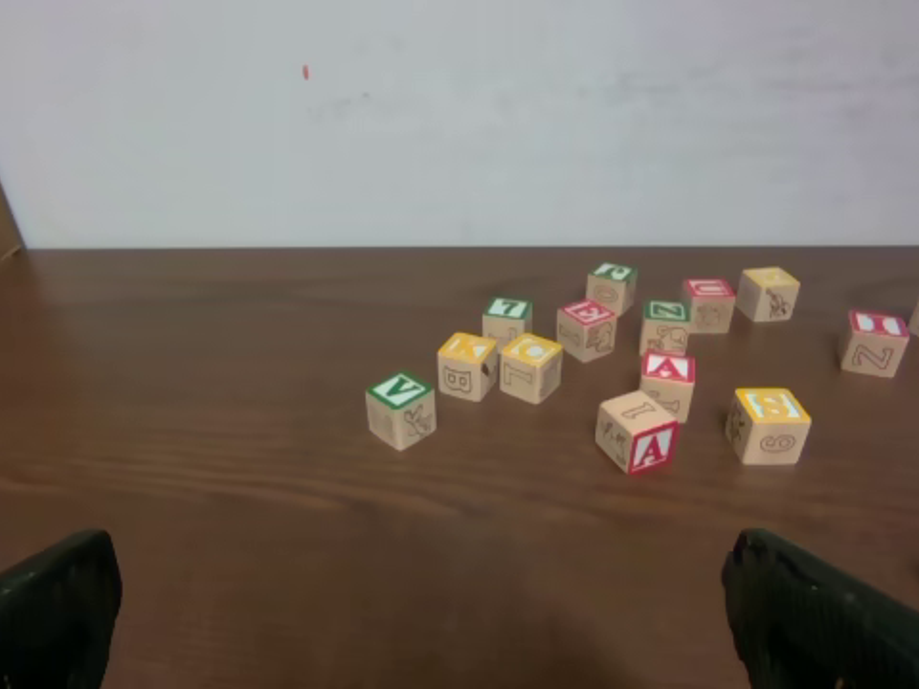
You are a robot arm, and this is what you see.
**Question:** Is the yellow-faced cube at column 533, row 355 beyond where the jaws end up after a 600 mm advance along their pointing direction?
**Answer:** no

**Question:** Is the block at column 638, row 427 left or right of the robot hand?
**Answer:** right

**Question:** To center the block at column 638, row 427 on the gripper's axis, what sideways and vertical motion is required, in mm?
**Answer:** 116 mm to the right; 108 mm down

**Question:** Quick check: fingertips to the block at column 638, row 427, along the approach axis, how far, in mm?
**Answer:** 201 mm

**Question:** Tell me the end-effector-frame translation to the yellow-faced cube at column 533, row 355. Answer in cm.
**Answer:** 7.3 cm to the right; 10.3 cm down; 27.4 cm forward

